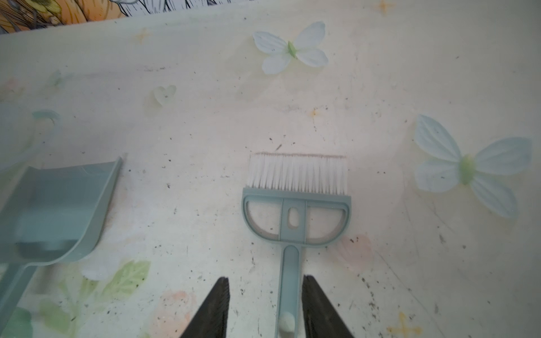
Pixel 206,19: how much farther than pixel 260,225? -> 4.6 in.
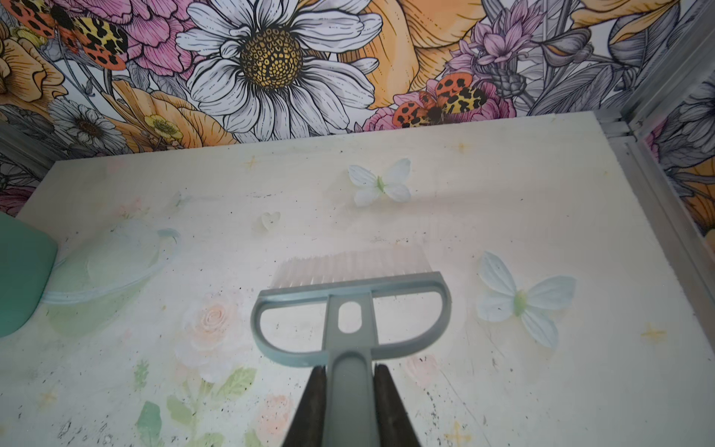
Pixel 131,14: how much farther than pixel 620,333? -> 3.0 in.
